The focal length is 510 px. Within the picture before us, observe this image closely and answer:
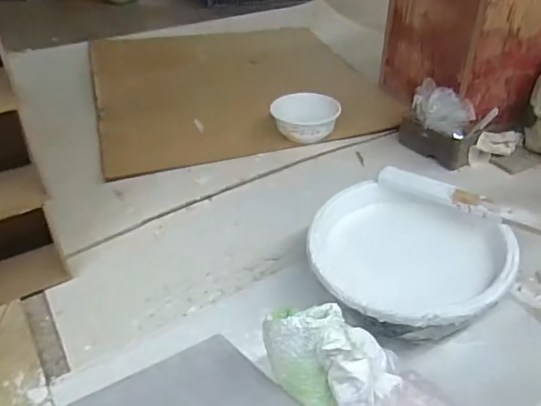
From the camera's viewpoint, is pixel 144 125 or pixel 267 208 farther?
pixel 144 125

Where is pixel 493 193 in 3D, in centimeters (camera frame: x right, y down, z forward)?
(34.8, -1.5, 75.3)

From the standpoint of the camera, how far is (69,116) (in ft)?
3.110

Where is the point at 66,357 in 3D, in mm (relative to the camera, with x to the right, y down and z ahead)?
(-203, 156, 563)

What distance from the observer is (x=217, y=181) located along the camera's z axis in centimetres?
78.2

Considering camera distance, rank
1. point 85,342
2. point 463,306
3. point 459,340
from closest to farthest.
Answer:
point 463,306 → point 459,340 → point 85,342

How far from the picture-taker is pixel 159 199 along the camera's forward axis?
2.465 ft

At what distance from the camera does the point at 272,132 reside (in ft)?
2.886

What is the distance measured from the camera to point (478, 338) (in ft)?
1.703

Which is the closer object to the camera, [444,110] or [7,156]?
[7,156]

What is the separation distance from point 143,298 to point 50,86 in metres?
0.612

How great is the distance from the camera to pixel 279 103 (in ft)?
2.778

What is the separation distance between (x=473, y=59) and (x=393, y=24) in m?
0.214

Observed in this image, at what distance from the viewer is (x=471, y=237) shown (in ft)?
1.824

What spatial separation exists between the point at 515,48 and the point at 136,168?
0.638 m

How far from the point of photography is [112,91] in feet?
3.402

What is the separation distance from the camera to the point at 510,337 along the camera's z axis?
0.510 meters

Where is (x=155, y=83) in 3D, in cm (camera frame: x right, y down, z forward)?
(-22.4, -24.1, 105.8)

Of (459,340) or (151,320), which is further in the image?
(151,320)

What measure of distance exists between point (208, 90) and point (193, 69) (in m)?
0.117

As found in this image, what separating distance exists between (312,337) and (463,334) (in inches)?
12.48

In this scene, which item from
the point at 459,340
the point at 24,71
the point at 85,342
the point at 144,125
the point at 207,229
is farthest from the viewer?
the point at 24,71

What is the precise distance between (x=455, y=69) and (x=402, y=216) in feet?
1.196
